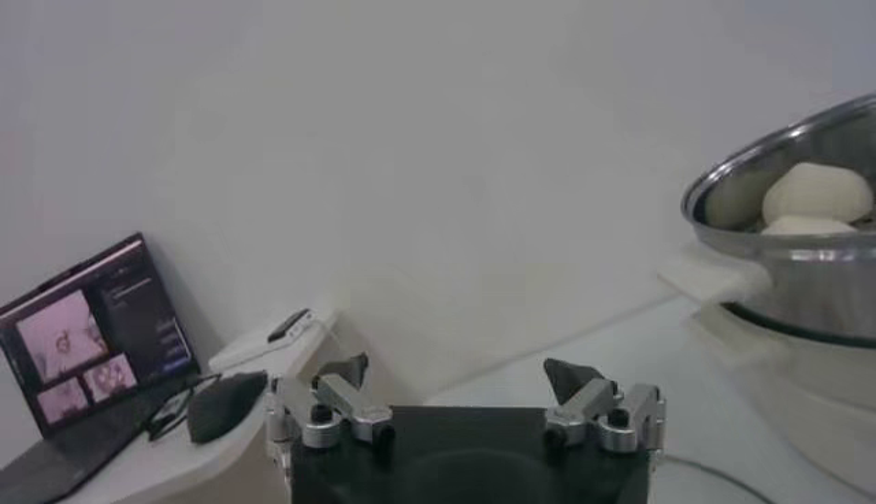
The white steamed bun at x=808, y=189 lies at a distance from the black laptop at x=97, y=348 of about 993mm.
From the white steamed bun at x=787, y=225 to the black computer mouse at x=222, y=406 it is 544mm.
